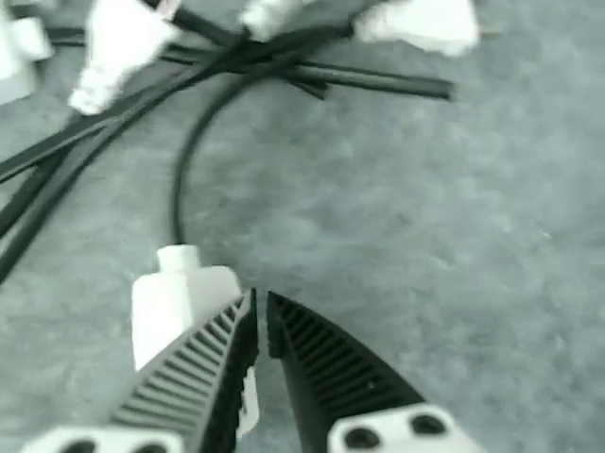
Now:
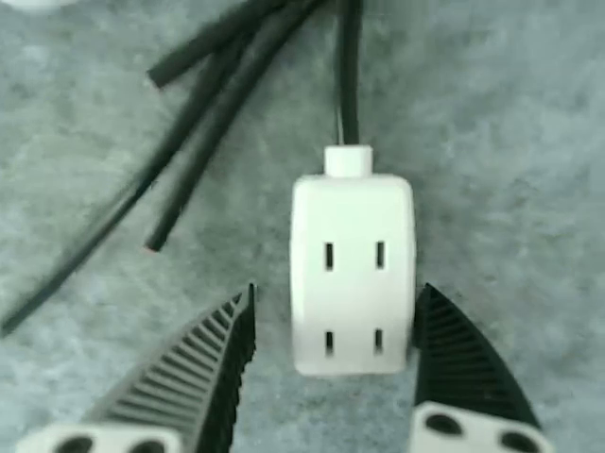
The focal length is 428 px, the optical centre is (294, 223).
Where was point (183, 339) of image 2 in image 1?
on the gripper
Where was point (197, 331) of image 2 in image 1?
on the gripper
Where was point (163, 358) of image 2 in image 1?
on the gripper
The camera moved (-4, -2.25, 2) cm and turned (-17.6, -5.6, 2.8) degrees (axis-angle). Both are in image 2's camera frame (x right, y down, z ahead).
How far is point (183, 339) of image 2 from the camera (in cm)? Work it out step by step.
Match in image 1: it moves with the camera, so can't triangulate
Estimated depth ≈ 10.1 cm
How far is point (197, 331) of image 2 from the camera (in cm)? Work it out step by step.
Match in image 1: it moves with the camera, so can't triangulate
Estimated depth ≈ 10.3 cm
